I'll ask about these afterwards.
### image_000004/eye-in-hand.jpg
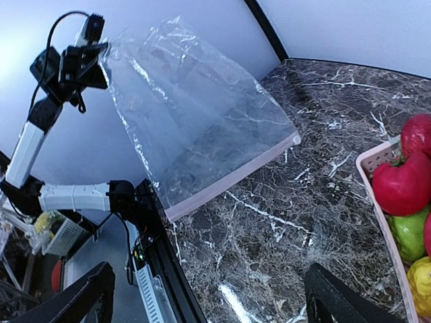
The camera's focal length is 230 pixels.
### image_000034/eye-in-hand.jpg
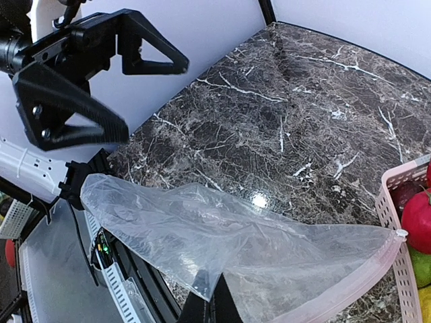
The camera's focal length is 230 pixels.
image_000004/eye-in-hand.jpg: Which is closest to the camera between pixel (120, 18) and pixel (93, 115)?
Pixel (120, 18)

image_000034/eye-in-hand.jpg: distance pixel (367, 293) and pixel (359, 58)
51.0 cm

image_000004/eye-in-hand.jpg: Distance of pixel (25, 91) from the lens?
53.5 cm

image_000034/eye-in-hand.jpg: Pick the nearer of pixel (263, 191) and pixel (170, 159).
Pixel (263, 191)

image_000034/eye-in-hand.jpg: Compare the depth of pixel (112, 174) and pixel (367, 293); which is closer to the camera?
Pixel (367, 293)

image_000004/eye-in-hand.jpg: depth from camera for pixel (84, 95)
63.1 cm

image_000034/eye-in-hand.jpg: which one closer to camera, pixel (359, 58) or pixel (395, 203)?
Pixel (395, 203)

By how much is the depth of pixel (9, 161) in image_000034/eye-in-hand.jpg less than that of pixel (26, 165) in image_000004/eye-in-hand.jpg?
9.3 cm

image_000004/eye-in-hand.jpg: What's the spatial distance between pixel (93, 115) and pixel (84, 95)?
7.1 cm

